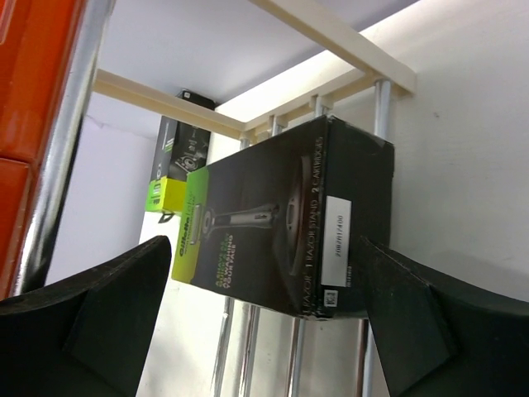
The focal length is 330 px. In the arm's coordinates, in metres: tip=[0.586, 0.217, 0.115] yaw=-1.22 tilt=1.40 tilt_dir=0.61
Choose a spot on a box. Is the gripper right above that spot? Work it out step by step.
Box: at (276, 214)
Where the gripper would land: (256, 238)
Gap right in the picture ~ -0.010 m, ignoring height (the point only appears right of the landing spot because of the viewpoint)
Gap up in the picture ~ 0.019 m
Picture right, in the arm's axes = (cos(yaw), sin(yaw)) = (cos(-1.22), sin(-1.22)) = (0.344, -0.939)
Picture up, in the arm's axes = (-sin(yaw), cos(yaw)) = (0.939, 0.344)
Move = gap right * picture right + gap up * picture up = -0.010 * (0.344, -0.939) + 0.019 * (0.939, 0.344) = (0.014, 0.016) m
Goal = tip + move = (0.586, 0.217) + (0.014, 0.016) = (0.600, 0.233) m
Length of the move = sqrt(0.014**2 + 0.016**2) = 0.021 m
Lined up (within 0.02 m)? 0.021 >= 0.02, so no
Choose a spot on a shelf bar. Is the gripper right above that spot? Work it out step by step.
Shelf bar: at (58, 163)
Where the gripper would land: (256, 238)
Gap right in the picture ~ 0.007 m, ignoring height (the point only appears left of the landing spot because of the viewpoint)
Gap up in the picture ~ 0.010 m
Picture right, in the arm's axes = (cos(yaw), sin(yaw)) = (cos(-1.22), sin(-1.22)) = (0.344, -0.939)
Picture up, in the arm's axes = (-sin(yaw), cos(yaw)) = (0.939, 0.344)
Move = gap right * picture right + gap up * picture up = 0.007 * (0.344, -0.939) + 0.010 * (0.939, 0.344) = (0.012, -0.003) m
Goal = tip + move = (0.586, 0.217) + (0.012, -0.003) = (0.598, 0.214) m
Length of the move = sqrt(0.012**2 + (-0.003)**2) = 0.012 m
Lined up (within 0.02 m)? 0.012 < 0.02, so yes
